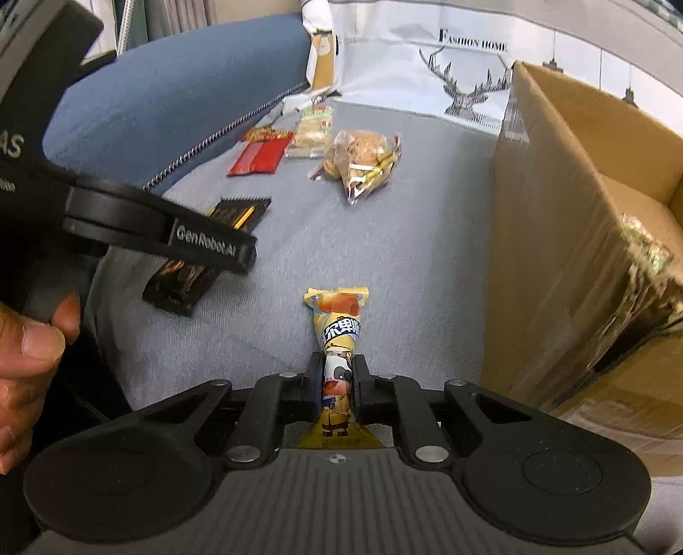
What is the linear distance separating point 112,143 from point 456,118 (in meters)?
0.446

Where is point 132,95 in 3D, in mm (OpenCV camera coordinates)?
(-189, -175, 205)

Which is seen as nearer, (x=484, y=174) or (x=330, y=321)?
(x=330, y=321)

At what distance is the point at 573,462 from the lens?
44 mm

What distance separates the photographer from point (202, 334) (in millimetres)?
195

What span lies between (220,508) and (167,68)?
0.359 meters

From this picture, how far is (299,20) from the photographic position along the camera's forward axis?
1.396 feet

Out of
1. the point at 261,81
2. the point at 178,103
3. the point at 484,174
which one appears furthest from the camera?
the point at 261,81

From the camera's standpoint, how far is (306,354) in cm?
18.6

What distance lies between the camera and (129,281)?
0.219 meters

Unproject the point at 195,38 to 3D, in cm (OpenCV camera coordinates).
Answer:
(-17.6, -30.5, 27.1)

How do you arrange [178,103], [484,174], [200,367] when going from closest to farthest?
[200,367]
[178,103]
[484,174]

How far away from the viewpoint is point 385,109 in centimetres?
42.9

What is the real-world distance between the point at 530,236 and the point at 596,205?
0.234 ft

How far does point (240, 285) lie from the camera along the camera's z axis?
0.220 metres

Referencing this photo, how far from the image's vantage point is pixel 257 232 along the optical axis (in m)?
0.258

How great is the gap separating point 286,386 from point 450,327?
5.30 inches

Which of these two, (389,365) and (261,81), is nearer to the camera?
(389,365)

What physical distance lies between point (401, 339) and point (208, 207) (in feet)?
0.713

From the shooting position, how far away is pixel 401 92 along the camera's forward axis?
48.3 cm

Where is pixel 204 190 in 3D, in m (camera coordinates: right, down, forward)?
(-0.139, -0.100, 0.298)

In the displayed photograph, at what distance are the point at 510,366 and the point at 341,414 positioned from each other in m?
0.081
